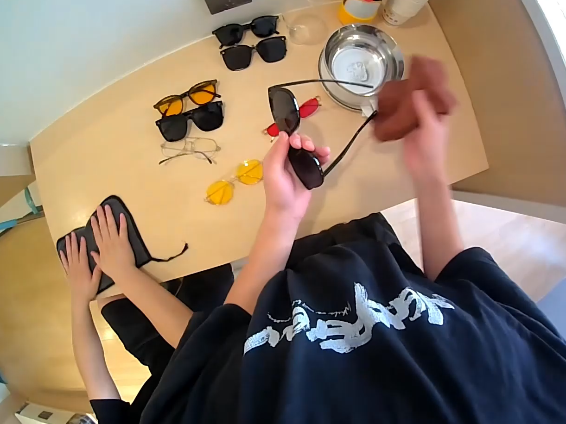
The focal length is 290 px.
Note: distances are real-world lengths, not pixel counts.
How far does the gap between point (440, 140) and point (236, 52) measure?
17.07 inches

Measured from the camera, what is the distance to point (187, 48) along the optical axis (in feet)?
1.668

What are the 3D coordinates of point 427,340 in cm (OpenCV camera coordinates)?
(11.3, 10.4, 18.8)

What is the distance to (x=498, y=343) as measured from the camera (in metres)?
0.161

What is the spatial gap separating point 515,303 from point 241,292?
359 mm

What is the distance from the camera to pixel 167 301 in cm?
55.9

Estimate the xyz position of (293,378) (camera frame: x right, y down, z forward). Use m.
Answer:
(0.007, 0.125, 0.188)

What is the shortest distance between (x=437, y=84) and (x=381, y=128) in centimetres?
10.7

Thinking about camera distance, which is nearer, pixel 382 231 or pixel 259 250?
pixel 259 250

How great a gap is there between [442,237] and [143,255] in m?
0.593

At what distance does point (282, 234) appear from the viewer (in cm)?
38.0

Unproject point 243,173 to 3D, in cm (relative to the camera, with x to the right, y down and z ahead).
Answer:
(-7.9, -7.7, 56.7)

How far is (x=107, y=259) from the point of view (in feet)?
1.827

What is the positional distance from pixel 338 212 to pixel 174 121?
15.31 inches

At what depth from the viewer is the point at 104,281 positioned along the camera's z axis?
0.578 meters

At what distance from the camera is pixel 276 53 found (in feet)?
2.340

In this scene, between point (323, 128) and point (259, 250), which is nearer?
point (259, 250)

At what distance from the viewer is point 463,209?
1.274 meters

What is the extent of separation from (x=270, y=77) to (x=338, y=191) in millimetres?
275

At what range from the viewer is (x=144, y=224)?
581 mm
